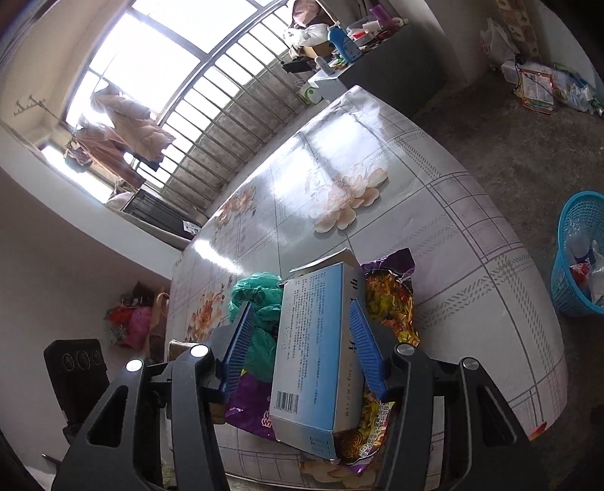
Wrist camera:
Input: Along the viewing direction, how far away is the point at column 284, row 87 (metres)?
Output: 1.874
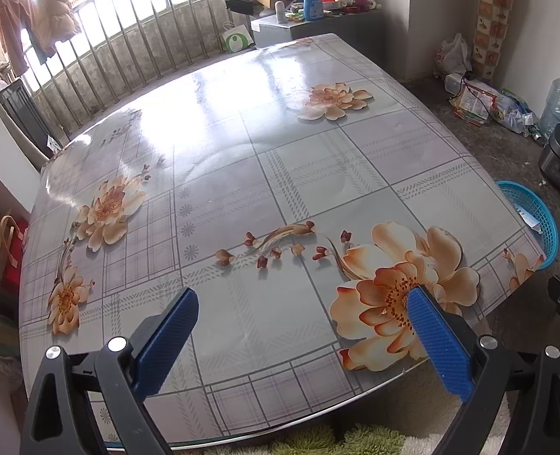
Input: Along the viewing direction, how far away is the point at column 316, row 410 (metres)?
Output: 0.137
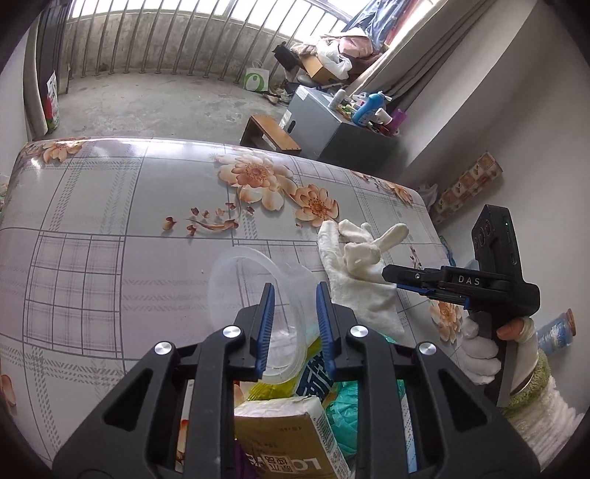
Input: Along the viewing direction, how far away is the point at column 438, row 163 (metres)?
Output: 1.297
